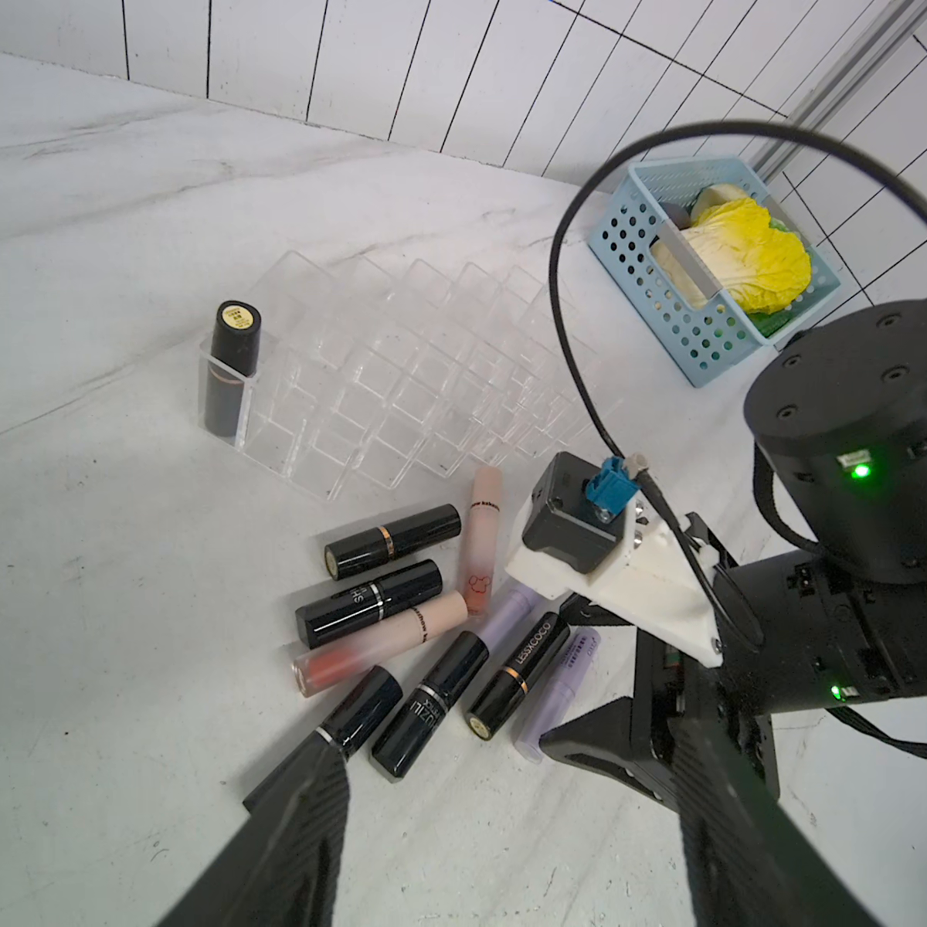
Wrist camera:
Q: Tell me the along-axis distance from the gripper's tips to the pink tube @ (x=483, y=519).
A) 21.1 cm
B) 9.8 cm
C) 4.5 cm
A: A
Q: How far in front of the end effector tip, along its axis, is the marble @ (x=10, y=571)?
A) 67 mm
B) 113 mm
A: B
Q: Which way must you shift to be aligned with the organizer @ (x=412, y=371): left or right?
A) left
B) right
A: A
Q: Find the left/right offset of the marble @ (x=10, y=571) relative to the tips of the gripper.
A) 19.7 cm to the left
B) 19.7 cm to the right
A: A
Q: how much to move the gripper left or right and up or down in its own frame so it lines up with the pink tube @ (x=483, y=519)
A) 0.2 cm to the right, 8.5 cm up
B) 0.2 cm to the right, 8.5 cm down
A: B
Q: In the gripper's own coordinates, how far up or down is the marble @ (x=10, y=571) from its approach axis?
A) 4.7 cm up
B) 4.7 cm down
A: B
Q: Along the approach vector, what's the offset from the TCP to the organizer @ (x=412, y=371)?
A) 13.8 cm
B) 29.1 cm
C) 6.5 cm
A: B
